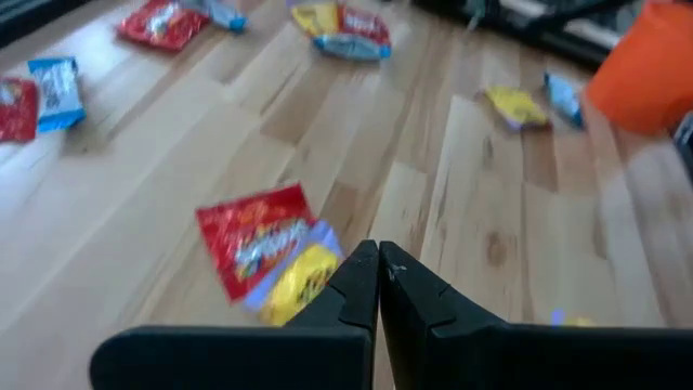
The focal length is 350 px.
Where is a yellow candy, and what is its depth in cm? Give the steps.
Location: (306, 275)
Edges: (268, 321), (328, 251)
Span in the image = √((328 - 268)² + (321 - 251)²) = 92 px
Physical span ≈ 6.2 cm
Depth = focal length × physical span / span in the image = 350 × 6.2 / 92 = 23.6 cm
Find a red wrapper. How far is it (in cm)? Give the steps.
Location: (253, 226)
Edges: (212, 256), (311, 215)
Span in the image = √((311 - 212)² + (256 - 215)²) = 107 px
Physical span ≈ 7.8 cm
Depth = focal length × physical span / span in the image = 350 × 7.8 / 107 = 25.5 cm
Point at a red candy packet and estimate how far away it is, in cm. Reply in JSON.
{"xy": [20, 103], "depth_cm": 27.0}
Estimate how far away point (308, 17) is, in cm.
44.3
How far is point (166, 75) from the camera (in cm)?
33.7
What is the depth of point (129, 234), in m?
0.241
